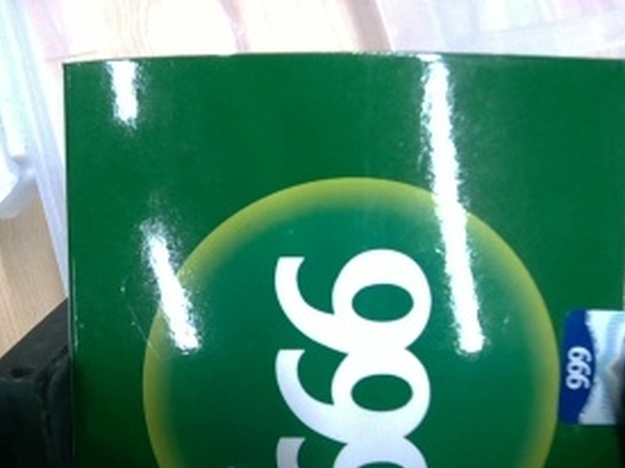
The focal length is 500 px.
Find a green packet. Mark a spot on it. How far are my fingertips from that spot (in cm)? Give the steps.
Where the fingertips would meet: pixel (322, 301), depth ≈ 11.2 cm
Green packet: pixel (348, 212), depth ≈ 6.6 cm
Forward = object depth − fingertip depth = 6.6 − 11.2 = -4.6 cm
Right of the fingertips ≈ 0.0 cm
Down from the fingertips ≈ -1.5 cm
Total distance = √(forward² + right² + down²) = √((-4.6)² + 0.0² + (-1.5)²) = 4.8 cm
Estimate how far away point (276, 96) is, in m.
0.065
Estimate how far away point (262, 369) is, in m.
0.068
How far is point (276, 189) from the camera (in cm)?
6.6
